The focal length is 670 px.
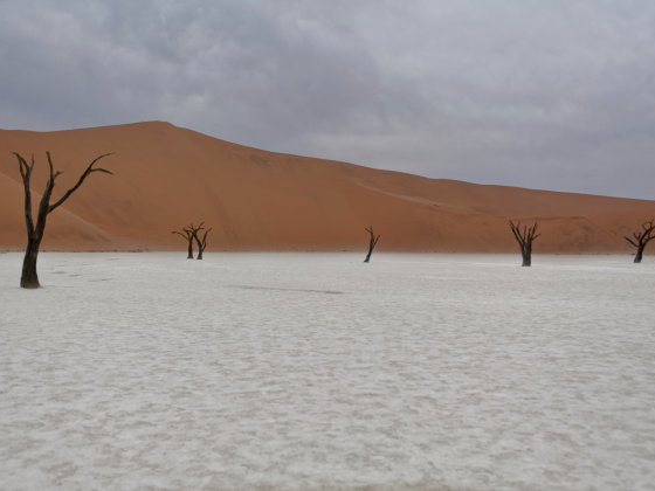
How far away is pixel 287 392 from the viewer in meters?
5.96

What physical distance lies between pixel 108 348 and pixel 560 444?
5844 mm

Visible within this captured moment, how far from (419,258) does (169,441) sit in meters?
57.6

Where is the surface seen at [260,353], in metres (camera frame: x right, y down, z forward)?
(-0.82, 1.31, 8.07)

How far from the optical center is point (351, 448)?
169 inches

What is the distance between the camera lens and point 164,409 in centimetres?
529

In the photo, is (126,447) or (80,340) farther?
(80,340)

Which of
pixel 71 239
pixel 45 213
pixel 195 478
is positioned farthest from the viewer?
pixel 71 239

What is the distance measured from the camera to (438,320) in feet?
38.3

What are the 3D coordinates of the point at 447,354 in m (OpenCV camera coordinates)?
(1.46, 1.33, 8.08)

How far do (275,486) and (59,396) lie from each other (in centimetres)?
293

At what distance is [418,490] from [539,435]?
1419mm

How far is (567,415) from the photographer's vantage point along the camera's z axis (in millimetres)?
5154

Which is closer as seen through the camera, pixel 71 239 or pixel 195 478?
pixel 195 478

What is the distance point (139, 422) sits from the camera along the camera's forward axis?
4.89m

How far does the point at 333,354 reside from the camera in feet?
26.4

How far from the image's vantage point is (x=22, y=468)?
3.91m

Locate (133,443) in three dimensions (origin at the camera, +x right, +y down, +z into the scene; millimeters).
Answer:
(-1267, 1298, 4360)

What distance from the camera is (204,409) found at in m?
5.29

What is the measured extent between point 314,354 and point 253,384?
71.6 inches

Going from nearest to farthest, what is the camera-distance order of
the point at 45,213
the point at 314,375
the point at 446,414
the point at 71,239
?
the point at 446,414 < the point at 314,375 < the point at 45,213 < the point at 71,239

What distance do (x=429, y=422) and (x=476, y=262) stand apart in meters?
48.3

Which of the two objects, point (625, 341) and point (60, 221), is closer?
point (625, 341)
